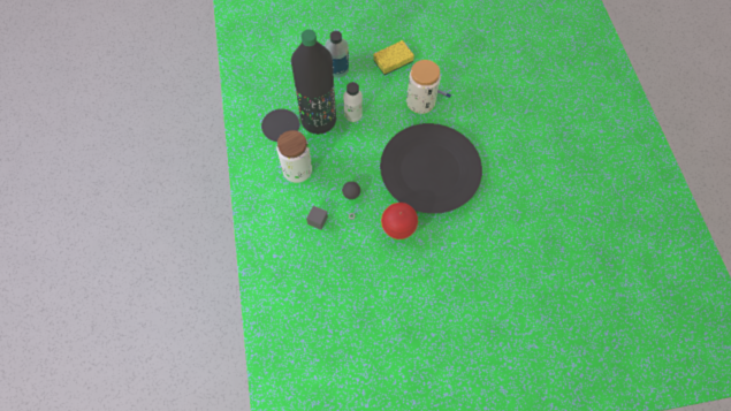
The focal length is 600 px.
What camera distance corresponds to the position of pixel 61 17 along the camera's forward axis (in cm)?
251.0

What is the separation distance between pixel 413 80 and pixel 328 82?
0.694ft

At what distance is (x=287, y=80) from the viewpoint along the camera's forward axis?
151.1 centimetres

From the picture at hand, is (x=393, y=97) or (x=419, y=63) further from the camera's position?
(x=393, y=97)

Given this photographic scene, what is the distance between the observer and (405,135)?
1.428 metres

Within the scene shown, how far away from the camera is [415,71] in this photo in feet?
4.478

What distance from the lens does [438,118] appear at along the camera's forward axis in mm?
1467

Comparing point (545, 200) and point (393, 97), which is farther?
point (393, 97)

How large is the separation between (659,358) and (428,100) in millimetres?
741

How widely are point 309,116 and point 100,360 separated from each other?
1.152 m

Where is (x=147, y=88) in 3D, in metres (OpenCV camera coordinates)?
(-0.870, -0.470, 2.365)

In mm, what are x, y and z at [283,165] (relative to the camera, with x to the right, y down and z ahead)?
(-182, -90, 1325)

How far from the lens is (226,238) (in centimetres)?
210.5

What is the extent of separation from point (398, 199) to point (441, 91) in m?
0.324

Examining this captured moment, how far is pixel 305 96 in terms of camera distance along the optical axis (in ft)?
4.276

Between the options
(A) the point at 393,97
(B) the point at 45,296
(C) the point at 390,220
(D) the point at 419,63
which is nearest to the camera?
(C) the point at 390,220

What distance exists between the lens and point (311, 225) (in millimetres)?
1341
